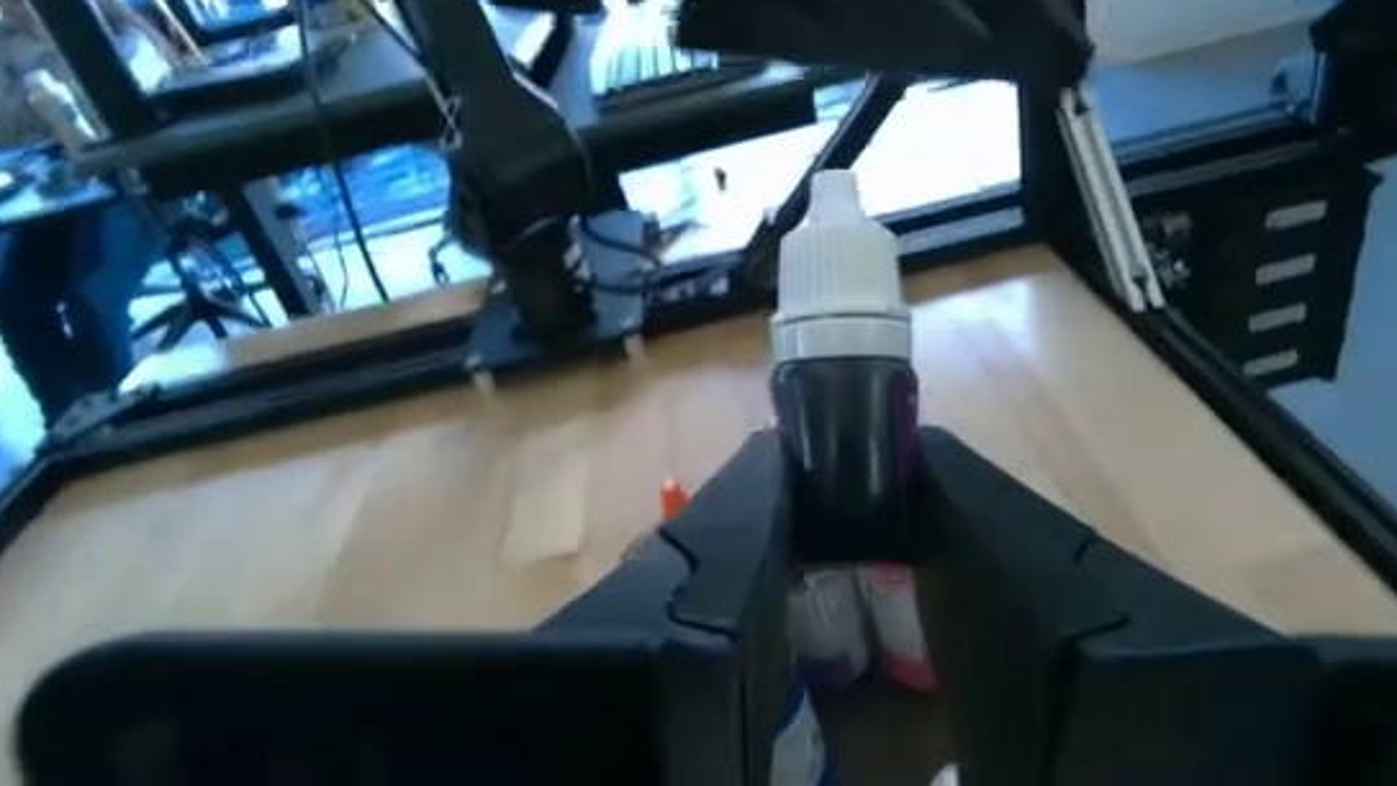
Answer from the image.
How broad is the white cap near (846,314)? 15 mm.
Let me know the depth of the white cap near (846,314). 100 mm.
